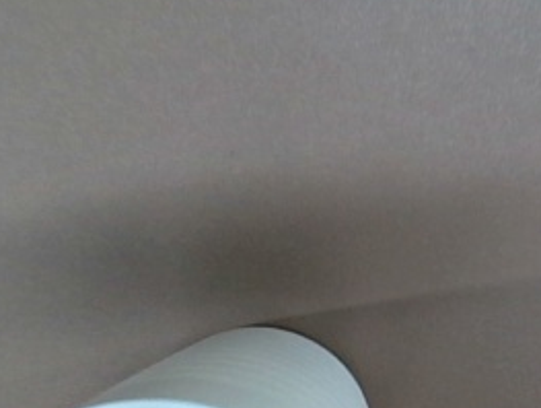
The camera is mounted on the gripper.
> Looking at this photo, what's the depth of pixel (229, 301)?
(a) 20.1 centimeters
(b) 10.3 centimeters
(a) 20.1 centimeters
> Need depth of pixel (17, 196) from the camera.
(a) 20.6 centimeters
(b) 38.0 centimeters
(a) 20.6 centimeters
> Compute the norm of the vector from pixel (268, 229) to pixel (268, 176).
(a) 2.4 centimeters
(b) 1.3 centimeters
(b) 1.3 centimeters
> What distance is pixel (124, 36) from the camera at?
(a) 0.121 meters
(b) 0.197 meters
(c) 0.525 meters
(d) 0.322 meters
(b) 0.197 meters
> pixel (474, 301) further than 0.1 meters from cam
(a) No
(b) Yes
(b) Yes
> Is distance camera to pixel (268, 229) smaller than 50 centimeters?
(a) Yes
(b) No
(a) Yes
